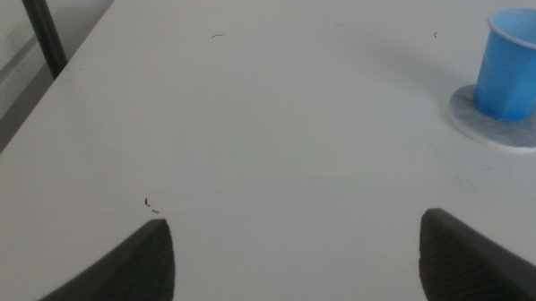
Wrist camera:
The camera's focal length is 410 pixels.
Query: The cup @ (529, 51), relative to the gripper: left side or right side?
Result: Right
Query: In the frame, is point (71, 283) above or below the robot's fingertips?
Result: Below
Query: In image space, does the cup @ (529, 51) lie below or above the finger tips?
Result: Above
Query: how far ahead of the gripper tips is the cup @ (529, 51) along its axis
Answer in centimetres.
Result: 19.8 cm
